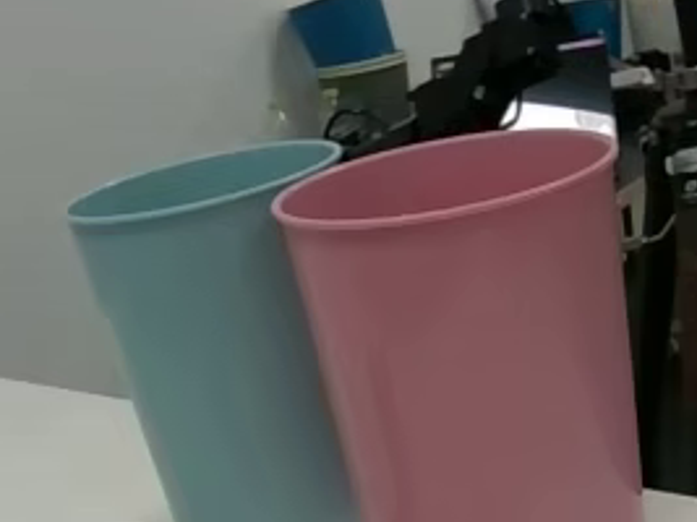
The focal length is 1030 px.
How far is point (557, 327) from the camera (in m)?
0.446
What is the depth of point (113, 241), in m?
0.538
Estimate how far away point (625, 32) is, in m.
2.906
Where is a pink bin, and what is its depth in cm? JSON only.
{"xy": [471, 340], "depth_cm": 43.8}
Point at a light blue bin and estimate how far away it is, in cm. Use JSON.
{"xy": [202, 301], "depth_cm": 54.5}
